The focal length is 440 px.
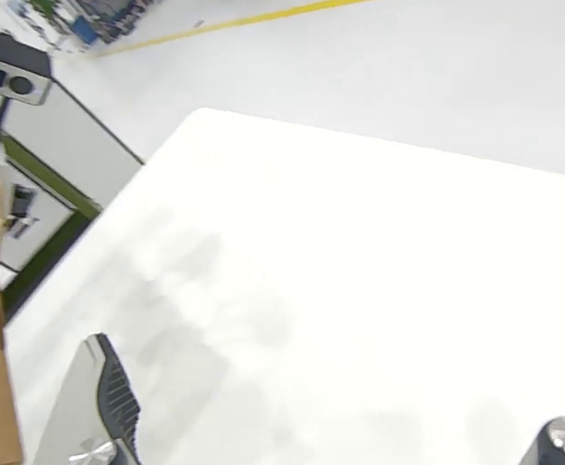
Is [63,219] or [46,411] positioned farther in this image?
[63,219]

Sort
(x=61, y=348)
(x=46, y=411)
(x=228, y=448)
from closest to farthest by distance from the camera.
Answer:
1. (x=228, y=448)
2. (x=46, y=411)
3. (x=61, y=348)

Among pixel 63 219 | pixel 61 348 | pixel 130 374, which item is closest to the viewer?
pixel 130 374

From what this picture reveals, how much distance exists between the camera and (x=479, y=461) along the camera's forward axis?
0.635 ft

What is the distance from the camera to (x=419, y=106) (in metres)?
1.499

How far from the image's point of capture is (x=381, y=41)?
76.53 inches

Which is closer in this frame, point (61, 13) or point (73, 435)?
point (73, 435)

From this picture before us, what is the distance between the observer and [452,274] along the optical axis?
0.908 feet

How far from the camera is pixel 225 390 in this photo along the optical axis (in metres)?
0.346

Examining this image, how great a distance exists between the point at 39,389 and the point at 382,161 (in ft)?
1.584

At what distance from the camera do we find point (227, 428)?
32.0cm

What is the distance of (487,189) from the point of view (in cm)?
30.1

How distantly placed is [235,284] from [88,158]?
4.274 ft

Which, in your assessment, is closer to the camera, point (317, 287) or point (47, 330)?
point (317, 287)

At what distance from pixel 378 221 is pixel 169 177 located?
41.4 cm

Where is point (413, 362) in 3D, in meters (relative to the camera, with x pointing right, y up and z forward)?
(0.081, -0.080, 0.255)

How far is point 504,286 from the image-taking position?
0.808 ft

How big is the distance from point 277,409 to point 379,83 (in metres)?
1.666

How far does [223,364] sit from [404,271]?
173mm

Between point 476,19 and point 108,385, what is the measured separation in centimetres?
192.3

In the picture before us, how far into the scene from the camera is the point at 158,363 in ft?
1.390

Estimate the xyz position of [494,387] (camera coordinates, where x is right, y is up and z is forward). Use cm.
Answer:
(11.5, -8.4, 21.3)

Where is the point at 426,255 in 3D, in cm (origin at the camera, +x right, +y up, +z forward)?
(10.2, -1.5, 30.0)
